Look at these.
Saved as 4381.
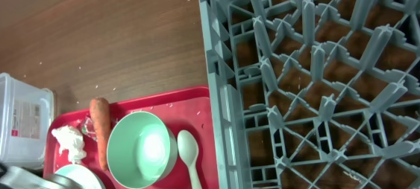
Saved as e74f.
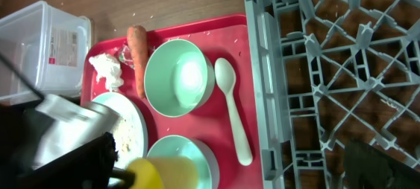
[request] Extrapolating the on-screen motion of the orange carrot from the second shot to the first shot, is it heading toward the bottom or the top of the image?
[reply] The bottom
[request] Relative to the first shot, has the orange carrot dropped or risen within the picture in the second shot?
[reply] Risen
